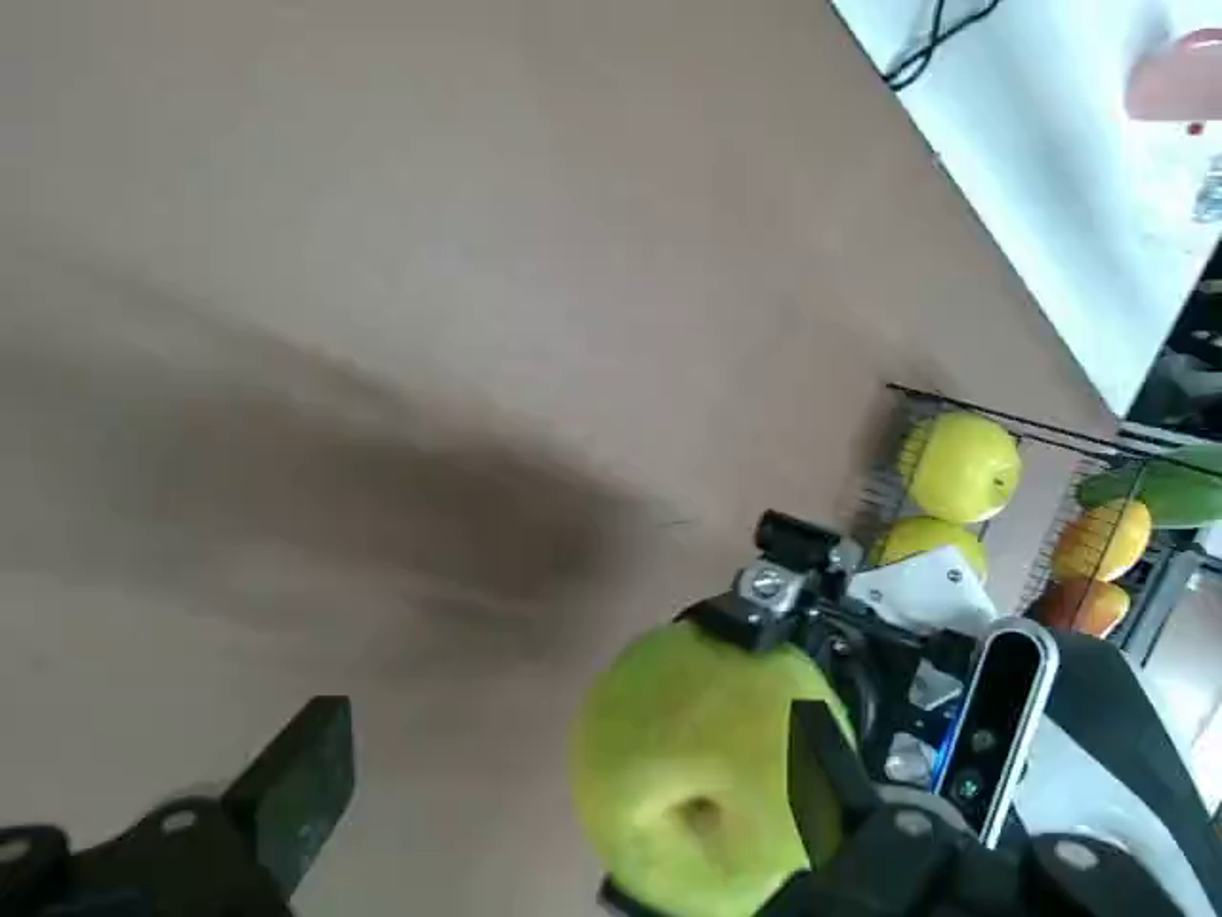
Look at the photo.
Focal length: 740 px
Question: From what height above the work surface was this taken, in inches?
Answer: About 18.0 inches.

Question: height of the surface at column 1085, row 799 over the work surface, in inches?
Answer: About 14.4 inches.

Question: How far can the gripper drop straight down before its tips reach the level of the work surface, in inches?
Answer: About 13.7 inches.

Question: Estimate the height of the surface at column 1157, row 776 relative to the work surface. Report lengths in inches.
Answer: About 15.0 inches.

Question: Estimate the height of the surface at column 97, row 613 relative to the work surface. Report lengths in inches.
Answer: About 0.0 inches.

